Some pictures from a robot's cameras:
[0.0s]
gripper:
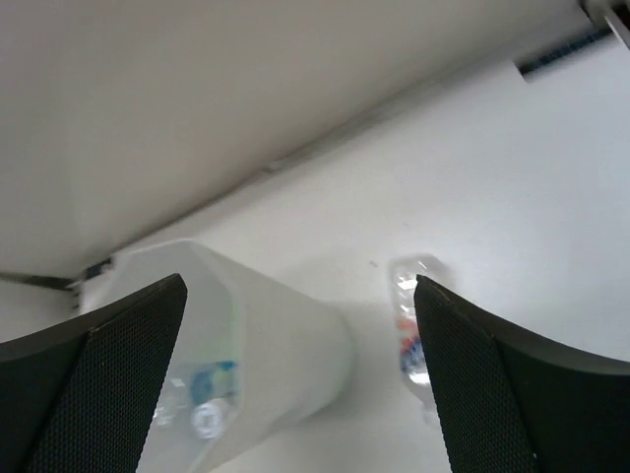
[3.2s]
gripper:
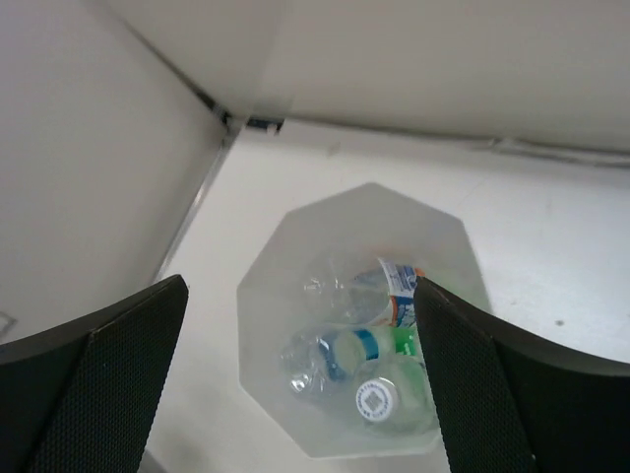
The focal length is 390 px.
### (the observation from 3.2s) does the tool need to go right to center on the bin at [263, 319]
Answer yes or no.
no

